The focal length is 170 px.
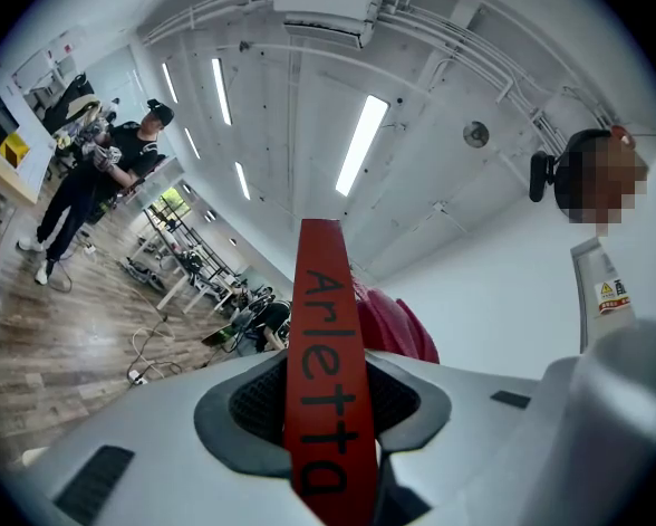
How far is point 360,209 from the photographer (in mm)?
2855

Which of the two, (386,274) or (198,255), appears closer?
(198,255)

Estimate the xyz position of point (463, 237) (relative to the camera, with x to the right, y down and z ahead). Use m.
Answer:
(1.597, -0.310, 1.689)

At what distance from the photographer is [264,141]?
3.007 metres

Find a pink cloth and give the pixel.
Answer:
(401, 332)

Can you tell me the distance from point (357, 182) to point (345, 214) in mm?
788

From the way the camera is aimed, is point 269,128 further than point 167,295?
Yes

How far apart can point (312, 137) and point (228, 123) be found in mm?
1581

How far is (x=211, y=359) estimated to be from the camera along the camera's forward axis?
1.861 meters

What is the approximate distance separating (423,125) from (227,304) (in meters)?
5.247

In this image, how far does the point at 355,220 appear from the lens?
10.266ft

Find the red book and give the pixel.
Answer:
[320,289]

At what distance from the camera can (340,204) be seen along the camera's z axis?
3105mm

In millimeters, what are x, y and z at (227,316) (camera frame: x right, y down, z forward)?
(-2674, 1420, 3931)

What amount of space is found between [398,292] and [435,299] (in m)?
0.865

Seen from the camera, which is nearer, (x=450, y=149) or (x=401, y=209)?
(x=450, y=149)

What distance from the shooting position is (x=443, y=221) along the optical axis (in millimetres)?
1774

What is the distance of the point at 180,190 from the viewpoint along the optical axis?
541.3 centimetres

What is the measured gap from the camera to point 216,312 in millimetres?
3711

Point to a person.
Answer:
(103, 184)
